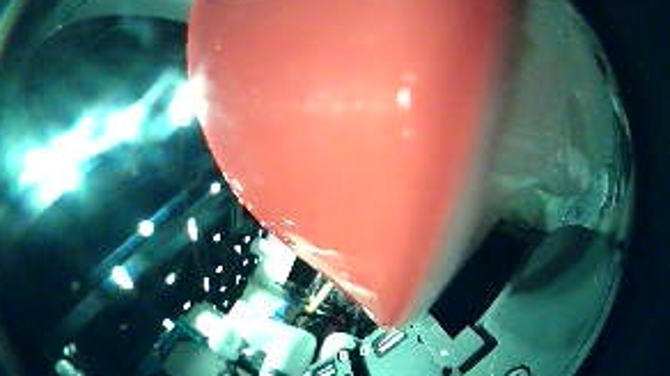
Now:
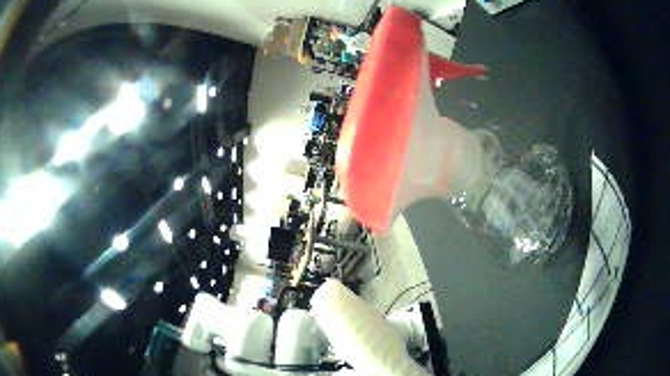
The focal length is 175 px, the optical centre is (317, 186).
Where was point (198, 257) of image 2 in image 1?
[216, 261]
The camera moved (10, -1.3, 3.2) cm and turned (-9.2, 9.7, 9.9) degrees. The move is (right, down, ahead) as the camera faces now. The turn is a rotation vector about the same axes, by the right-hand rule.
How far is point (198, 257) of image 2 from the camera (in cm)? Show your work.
In image 1: (216, 261)
Lens distortion: too large to triangulate
Depth ≈ 438.6 cm
